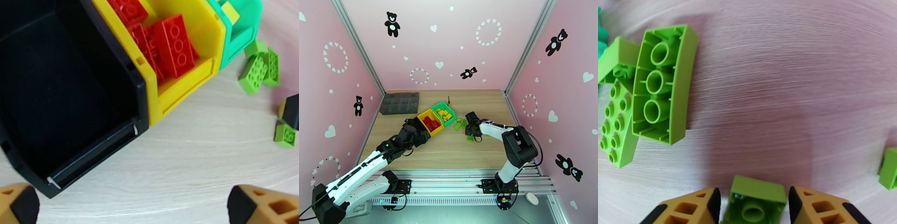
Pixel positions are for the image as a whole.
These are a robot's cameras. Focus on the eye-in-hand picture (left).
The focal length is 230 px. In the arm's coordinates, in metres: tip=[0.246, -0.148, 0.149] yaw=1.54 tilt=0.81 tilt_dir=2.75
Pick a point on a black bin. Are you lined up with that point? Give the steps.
Black bin: at (48, 83)
Where the gripper would land if lowered vertically: (90, 173)
Gap right in the picture ≈ -0.042 m
Gap up in the picture ≈ 0.088 m
Picture right, in the arm's axes = (cos(yaw), sin(yaw)) = (cos(1.54), sin(1.54)) = (0.031, 1.000)
Picture up, in the arm's axes = (-sin(yaw), cos(yaw)) = (-1.000, 0.031)
Move = gap right × picture right + gap up × picture up = -0.042 × (0.031, 1.000) + 0.088 × (-1.000, 0.031) = (-0.089, -0.039) m
Goal = tip + move = (0.246, -0.148) + (-0.089, -0.039) = (0.157, -0.187) m
Distance to move = √((-0.089)² + (-0.039)²) = 0.097 m
Lined up (within 0.02 m)? 0.097 ≥ 0.02, so no
